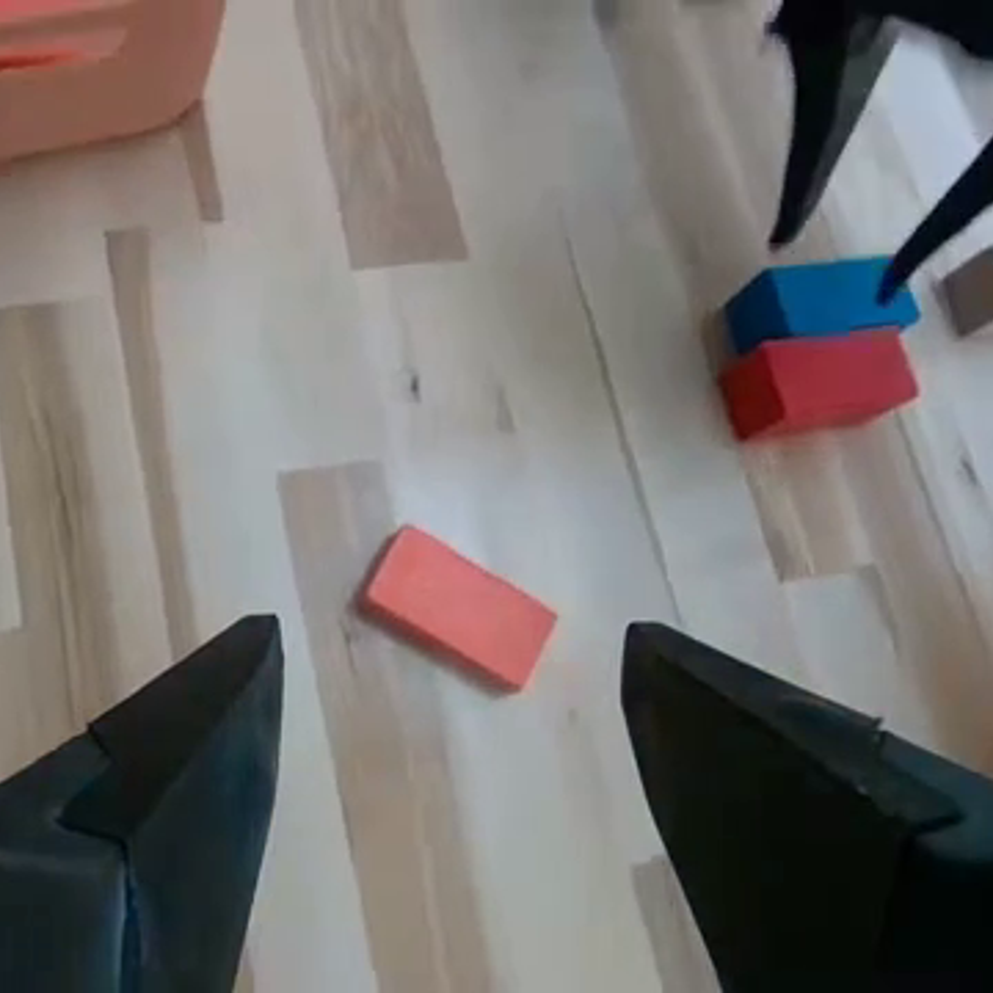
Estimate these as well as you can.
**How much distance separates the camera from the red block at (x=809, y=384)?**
32.2 cm

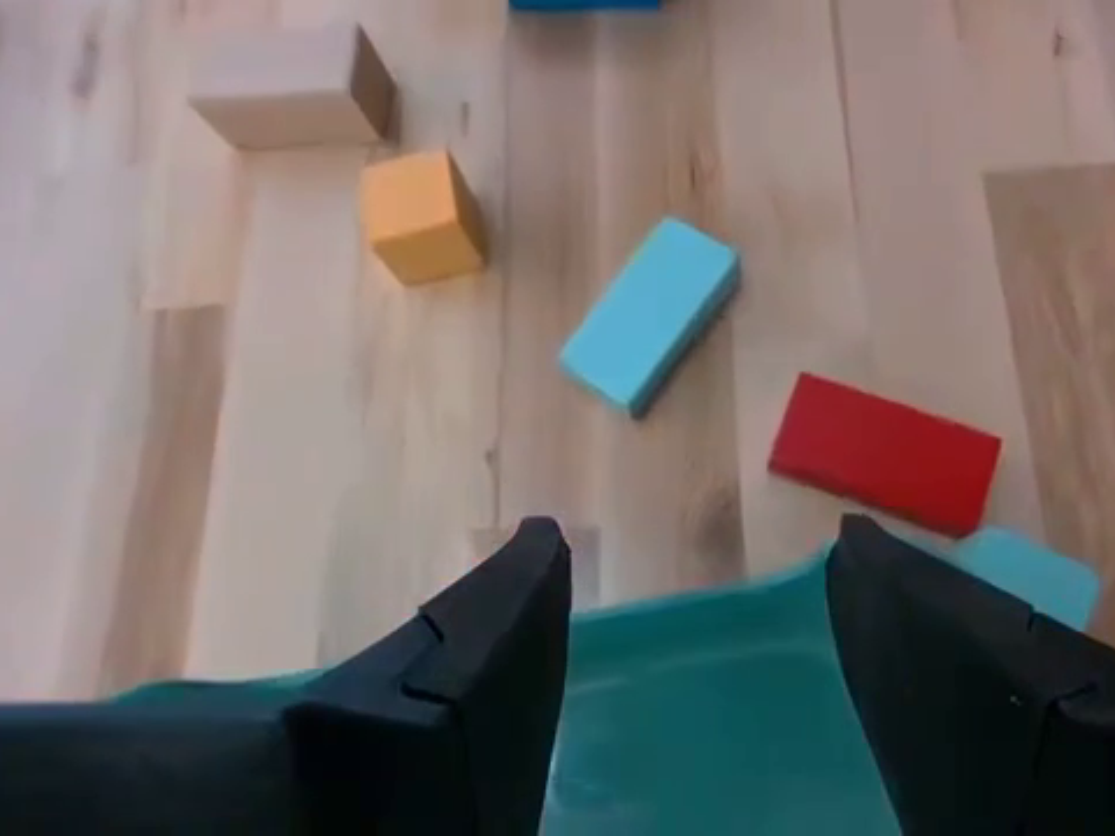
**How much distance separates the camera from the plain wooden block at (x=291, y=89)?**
25.5 cm

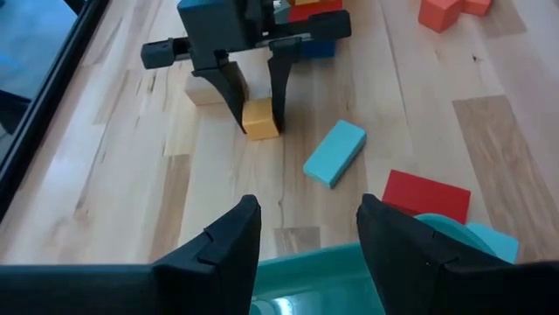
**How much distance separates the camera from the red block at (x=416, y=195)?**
22.0 cm

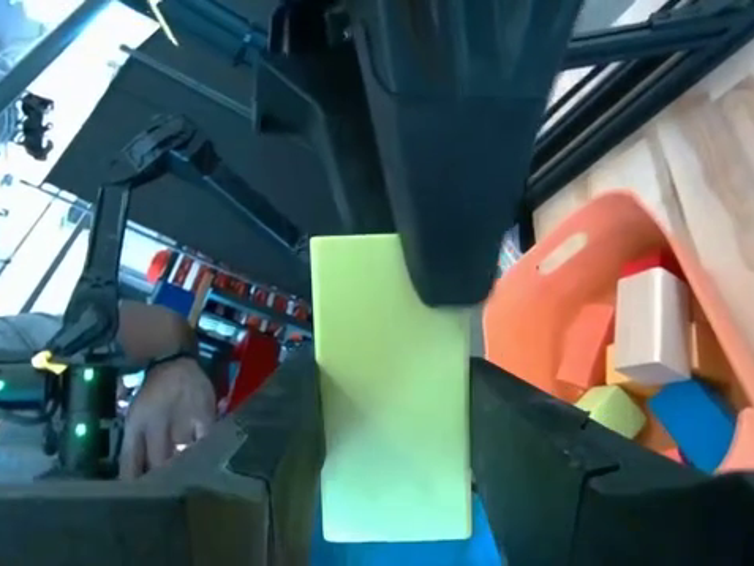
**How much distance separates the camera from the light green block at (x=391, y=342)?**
9.6 cm

